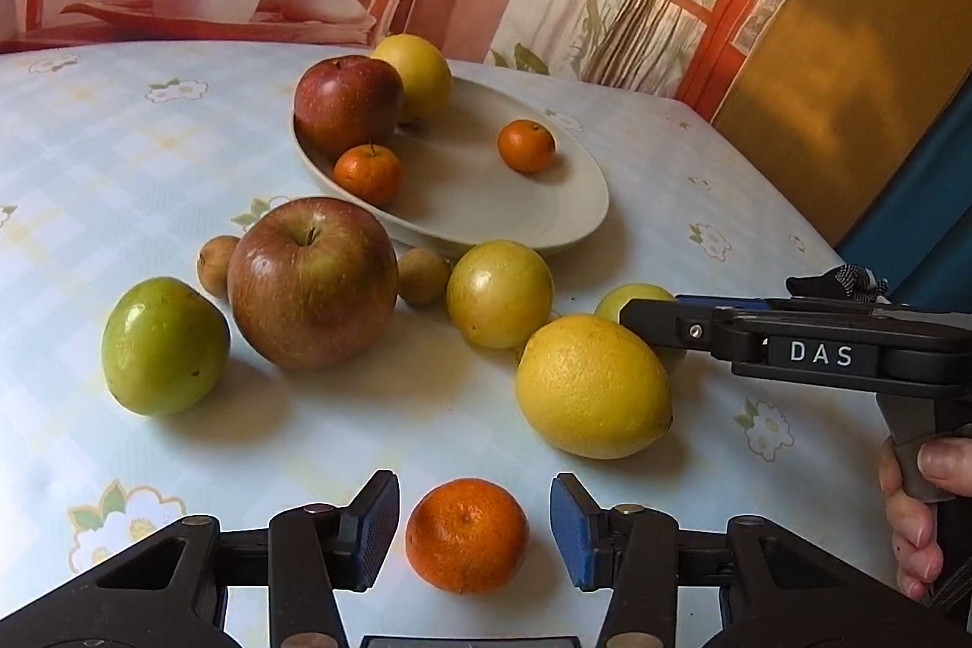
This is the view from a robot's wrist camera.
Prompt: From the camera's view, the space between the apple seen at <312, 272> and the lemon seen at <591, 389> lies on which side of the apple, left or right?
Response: right

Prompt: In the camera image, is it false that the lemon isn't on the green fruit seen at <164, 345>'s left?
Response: no

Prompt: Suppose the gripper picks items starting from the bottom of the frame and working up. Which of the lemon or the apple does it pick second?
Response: the apple

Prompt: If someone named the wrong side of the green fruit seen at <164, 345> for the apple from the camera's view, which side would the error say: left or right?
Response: left

